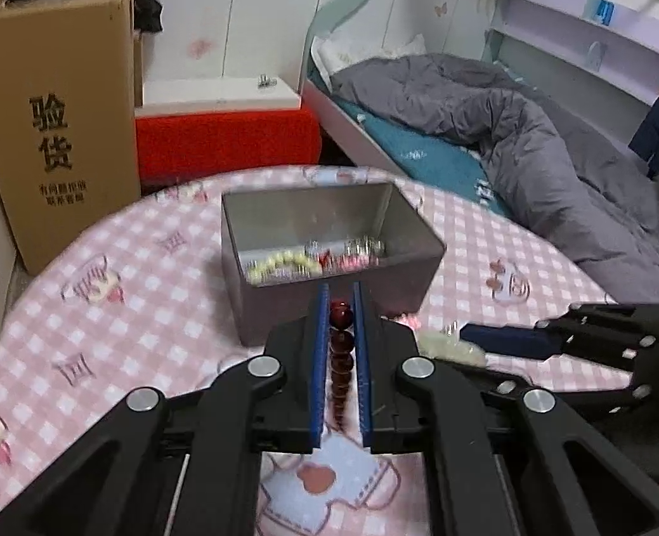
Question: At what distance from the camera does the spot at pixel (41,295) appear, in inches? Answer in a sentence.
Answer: The photo places the spot at pixel (41,295) at a depth of 9.7 inches.

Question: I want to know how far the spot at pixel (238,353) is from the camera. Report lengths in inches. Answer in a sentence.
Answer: Relative to the camera, the spot at pixel (238,353) sits at a depth of 10.1 inches.

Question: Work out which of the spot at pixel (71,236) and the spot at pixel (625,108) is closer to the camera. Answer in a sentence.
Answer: From the camera's viewpoint, the closer of the spot at pixel (71,236) and the spot at pixel (625,108) is the spot at pixel (71,236).

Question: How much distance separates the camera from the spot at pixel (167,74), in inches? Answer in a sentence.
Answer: The spot at pixel (167,74) lies at roughly 56.5 inches from the camera.

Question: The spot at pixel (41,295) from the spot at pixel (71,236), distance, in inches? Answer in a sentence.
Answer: Measured in 3D, the distance from the spot at pixel (41,295) to the spot at pixel (71,236) is 38.2 inches.

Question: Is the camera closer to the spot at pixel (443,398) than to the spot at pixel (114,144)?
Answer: yes

